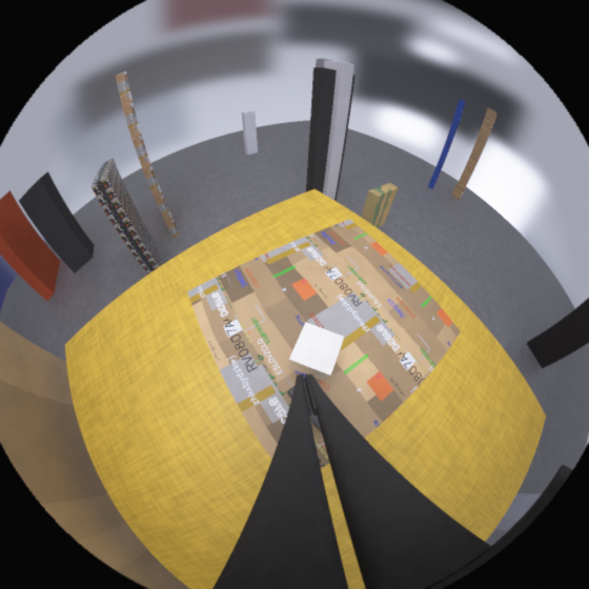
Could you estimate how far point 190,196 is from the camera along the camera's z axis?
1.793m

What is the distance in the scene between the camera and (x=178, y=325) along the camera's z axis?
28.8 centimetres

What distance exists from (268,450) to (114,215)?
3.707 ft

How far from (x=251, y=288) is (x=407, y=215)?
6.402 ft

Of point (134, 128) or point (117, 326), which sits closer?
point (117, 326)

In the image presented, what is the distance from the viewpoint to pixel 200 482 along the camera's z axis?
0.546 feet

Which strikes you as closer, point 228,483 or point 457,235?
point 228,483

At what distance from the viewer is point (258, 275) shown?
34.2cm

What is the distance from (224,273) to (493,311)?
1952 millimetres

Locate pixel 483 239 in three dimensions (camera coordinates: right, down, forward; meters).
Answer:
(2.254, -0.659, 1.642)

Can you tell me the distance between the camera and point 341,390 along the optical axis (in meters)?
0.245

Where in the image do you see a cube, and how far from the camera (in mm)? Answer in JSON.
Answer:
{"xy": [316, 351], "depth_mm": 224}

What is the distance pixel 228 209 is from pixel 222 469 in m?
1.796

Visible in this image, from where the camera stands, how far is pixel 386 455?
0.192m

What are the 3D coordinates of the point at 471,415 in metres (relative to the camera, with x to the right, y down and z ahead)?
(0.294, 0.201, 0.205)

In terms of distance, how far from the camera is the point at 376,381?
250 millimetres

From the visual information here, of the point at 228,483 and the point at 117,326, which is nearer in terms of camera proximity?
the point at 228,483

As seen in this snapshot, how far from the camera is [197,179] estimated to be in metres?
2.017
